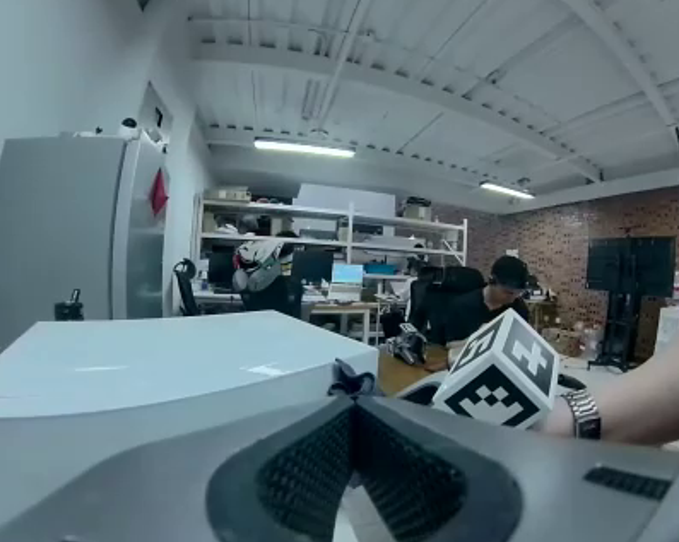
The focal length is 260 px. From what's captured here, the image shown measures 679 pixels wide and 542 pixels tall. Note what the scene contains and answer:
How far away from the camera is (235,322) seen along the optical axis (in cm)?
44.8

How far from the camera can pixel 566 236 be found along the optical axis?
11.618 feet

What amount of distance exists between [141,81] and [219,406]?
5.936ft

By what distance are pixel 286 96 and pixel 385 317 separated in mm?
2773

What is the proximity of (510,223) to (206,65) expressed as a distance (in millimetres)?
5552

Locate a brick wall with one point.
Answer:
[654,211]

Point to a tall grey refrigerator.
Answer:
(60, 243)

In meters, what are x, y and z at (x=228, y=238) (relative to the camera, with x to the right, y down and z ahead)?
(-1.423, -0.417, 3.184)

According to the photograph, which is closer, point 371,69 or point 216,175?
point 371,69

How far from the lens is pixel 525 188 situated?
12.002ft

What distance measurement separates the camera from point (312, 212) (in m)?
3.482

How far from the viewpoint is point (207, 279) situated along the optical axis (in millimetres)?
2884

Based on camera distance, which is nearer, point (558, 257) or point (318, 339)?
point (318, 339)

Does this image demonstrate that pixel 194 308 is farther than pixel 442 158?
No

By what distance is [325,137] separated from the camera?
343.5cm

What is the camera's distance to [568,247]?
3.509m

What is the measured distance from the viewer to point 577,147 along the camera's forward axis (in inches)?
98.72

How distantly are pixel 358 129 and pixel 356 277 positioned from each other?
1.935 m

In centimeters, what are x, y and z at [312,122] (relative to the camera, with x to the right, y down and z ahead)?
(-35.5, -187.8, 301.7)
